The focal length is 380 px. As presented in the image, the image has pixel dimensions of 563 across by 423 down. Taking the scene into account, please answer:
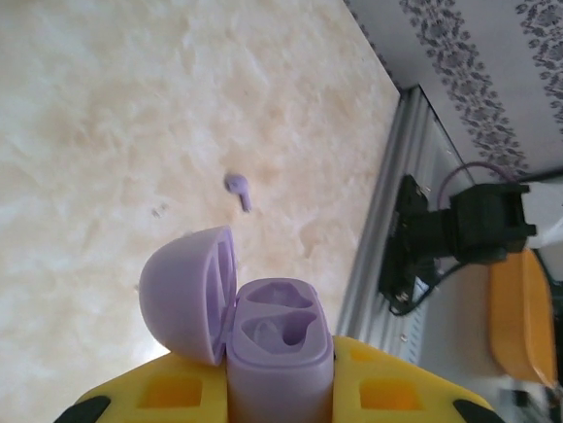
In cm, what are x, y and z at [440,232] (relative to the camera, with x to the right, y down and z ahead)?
(19.5, 2.6, 46.9)

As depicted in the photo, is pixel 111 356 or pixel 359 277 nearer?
pixel 111 356

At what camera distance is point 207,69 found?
32.9cm

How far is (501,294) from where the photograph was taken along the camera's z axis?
70.4 cm

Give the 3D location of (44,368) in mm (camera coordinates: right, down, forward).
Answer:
(-128, 84, 200)

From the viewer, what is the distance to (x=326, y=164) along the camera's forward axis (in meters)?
0.429

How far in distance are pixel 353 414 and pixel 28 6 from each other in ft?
0.943

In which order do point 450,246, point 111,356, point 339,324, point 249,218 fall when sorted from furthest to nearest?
point 450,246, point 339,324, point 249,218, point 111,356

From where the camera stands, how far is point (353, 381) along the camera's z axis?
67mm

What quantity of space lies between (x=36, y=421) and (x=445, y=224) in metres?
0.437

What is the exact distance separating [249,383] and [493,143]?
0.790 metres

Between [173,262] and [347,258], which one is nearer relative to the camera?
[173,262]

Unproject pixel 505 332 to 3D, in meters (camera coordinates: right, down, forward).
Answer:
(0.390, 0.210, 0.660)

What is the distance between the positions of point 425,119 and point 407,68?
0.093 metres

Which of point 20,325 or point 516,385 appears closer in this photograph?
point 20,325

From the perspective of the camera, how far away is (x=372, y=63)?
566 millimetres

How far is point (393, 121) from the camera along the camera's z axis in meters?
0.602

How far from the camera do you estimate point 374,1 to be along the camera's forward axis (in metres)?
0.606

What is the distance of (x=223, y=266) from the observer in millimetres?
87

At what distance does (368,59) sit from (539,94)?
30.6cm

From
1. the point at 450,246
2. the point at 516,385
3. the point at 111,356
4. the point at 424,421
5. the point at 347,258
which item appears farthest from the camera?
the point at 516,385

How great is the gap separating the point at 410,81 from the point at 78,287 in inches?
25.26

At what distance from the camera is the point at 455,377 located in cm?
56.0
